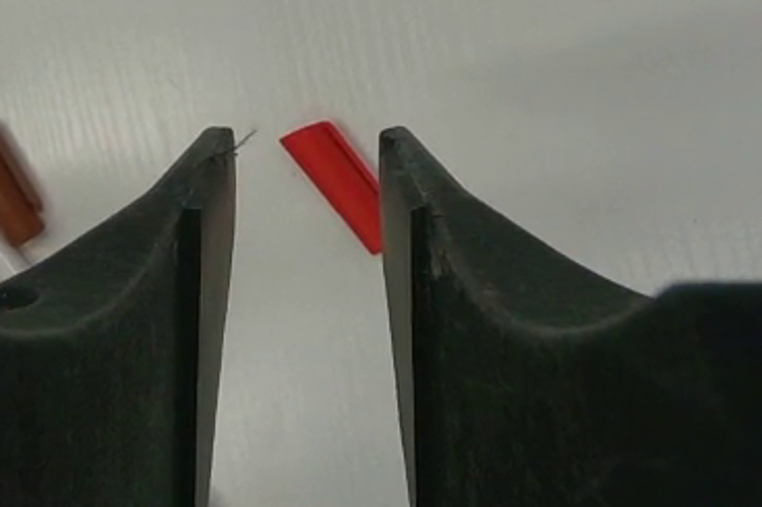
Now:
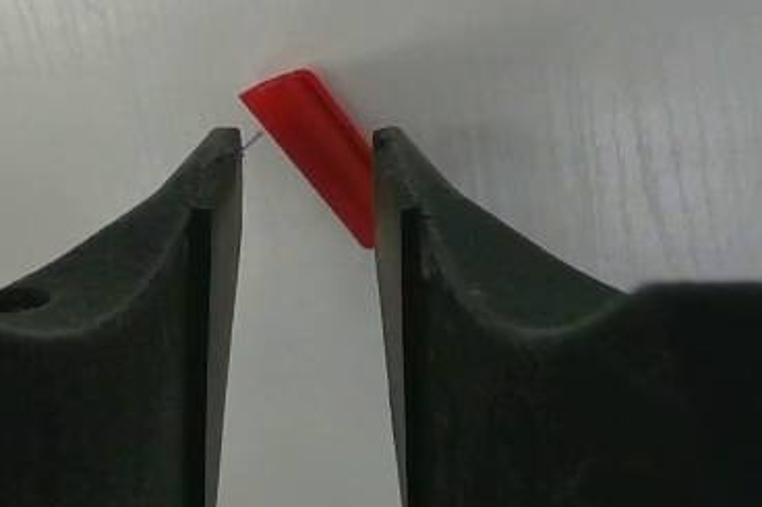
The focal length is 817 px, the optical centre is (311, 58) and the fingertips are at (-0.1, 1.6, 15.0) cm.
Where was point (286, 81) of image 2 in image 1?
[312, 130]
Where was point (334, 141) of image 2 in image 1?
[348, 173]
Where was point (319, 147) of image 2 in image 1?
[337, 178]
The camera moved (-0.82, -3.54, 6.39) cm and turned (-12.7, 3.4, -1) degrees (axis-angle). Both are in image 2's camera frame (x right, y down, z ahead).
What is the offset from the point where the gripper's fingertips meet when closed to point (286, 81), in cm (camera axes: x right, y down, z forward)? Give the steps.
In image 1: (312, 130)
Lens distortion: small
With the camera's turn undone = (312, 130) rotated by (12.7, -3.4, 1) degrees = (263, -52)
Shift in y = -52 - 81 = -133 px
Pixels from centre = -52 - 58 = -110 px
Depth = (focal length * move down - pixels from centre * move ahead) / shift = (817 * (-3.54) - (-110) * 6.39) / (-133) = (-2892.18 - (-702.9)) / (-133) = -2189.28 / (-133) = 16.5 cm
Right of the camera = (x - centre x) * depth / focal length = (286 - 311) * 16.5 / 817 = -0.5 cm
Down from the camera = (y - centre y) * depth / focal length = (81 - 58) * 16.5 / 817 = 0.5 cm
From the fingertips = (right, down, depth) - fingertips = (-0.5, 0.5, 16.5) - (-0.1, 1.6, 15.0) = (-0.4, -1.1, 1.5) cm
Between the fingers? no
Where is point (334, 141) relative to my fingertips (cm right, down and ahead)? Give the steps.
In image 1: (348, 173)
Lens distortion: small
With the camera's turn undone = (348, 173) rotated by (12.7, -3.4, 1) degrees = (299, -9)
Shift in y = -9 - 141 = -150 px
Pixels from centre = -9 - 58 = -67 px
Depth = (focal length * move down - pixels from centre * move ahead) / shift = (817 * (-3.54) - (-67) * 6.39) / (-150) = (-2892.18 - (-428.13)) / (-150) = -2464.05 / (-150) = 16.4 cm
Right of the camera = (x - centre x) * depth / focal length = (334 - 311) * 16.4 / 817 = 0.5 cm
Down from the camera = (y - centre y) * depth / focal length = (141 - 58) * 16.4 / 817 = 1.7 cm
From the fingertips = (right, down, depth) - fingertips = (0.5, 1.7, 16.4) - (-0.1, 1.6, 15.0) = (0.6, 0.1, 1.4) cm
Between the fingers? maybe
